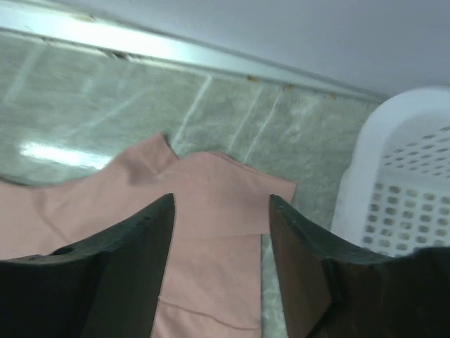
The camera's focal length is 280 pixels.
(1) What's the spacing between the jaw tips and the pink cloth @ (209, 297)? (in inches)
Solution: 5.2 inches.
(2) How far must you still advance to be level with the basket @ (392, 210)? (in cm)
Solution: 4.3 centimeters.
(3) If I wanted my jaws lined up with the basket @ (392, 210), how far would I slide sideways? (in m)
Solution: Right: 0.146 meters.
